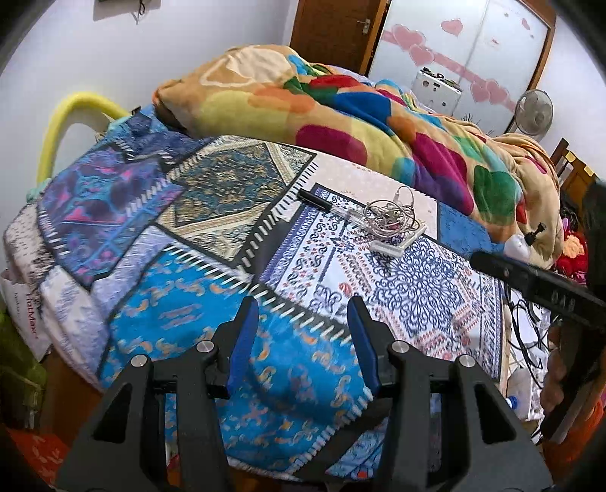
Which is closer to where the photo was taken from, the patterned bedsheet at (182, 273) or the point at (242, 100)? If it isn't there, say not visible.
the patterned bedsheet at (182, 273)
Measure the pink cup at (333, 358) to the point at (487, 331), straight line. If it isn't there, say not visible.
not visible
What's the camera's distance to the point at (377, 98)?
roughly 43.8 centimetres
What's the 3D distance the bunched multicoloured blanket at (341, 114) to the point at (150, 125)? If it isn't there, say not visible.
roughly 44.2 centimetres
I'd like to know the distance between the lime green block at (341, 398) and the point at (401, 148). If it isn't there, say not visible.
not visible
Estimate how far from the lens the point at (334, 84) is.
roughly 51.5 centimetres
